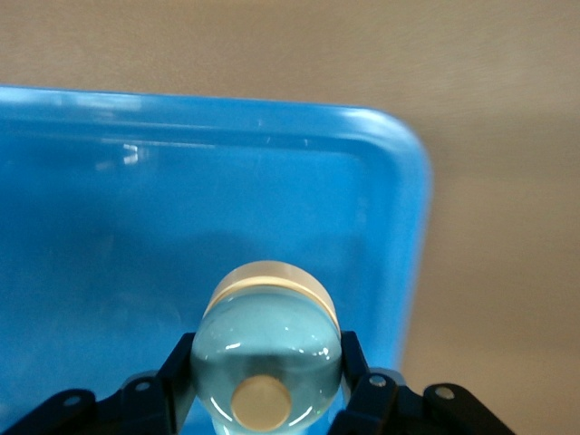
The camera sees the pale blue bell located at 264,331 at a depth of 12.2 centimeters.
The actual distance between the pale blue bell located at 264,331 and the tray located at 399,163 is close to 9.4 centimeters.
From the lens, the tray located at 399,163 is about 15.9 centimeters away.
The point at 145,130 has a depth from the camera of 18.0 centimeters.
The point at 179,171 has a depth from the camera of 19.2 centimeters.
